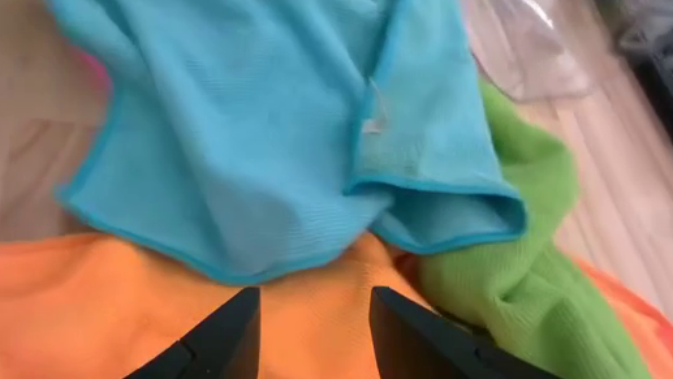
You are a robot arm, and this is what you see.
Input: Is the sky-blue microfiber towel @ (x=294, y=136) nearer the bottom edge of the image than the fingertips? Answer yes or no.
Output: no
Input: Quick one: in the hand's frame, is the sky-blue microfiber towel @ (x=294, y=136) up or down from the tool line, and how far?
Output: 2.4 centimeters up
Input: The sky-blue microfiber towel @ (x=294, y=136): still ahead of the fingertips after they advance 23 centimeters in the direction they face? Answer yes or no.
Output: no
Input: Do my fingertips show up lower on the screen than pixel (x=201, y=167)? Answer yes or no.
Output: yes
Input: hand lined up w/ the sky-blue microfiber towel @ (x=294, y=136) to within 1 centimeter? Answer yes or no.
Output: no
